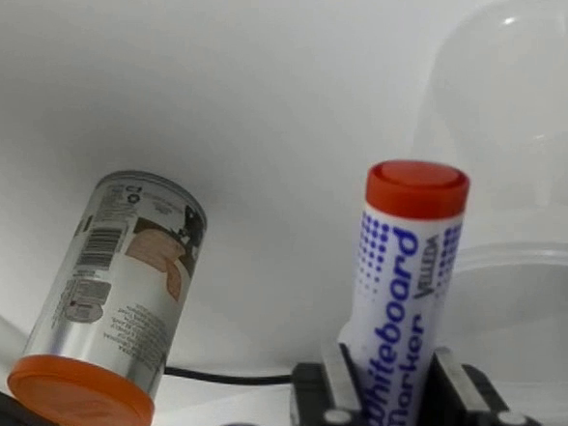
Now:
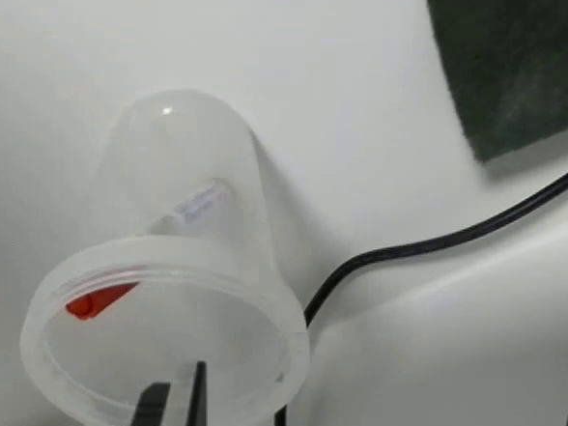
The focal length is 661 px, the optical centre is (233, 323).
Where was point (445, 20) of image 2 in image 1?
out of view
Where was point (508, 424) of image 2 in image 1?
out of view
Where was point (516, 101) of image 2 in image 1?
out of view
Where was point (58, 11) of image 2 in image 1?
out of view
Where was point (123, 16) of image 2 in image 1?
out of view
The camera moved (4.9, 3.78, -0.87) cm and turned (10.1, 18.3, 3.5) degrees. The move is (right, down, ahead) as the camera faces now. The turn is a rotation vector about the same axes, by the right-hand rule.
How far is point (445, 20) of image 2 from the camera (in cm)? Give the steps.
Same point in image 1: out of view, so can't triangulate
Estimated depth ~ 27.3 cm
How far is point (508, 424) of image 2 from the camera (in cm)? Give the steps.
Same point in image 1: out of view, so can't triangulate
Estimated depth ~ 33.4 cm
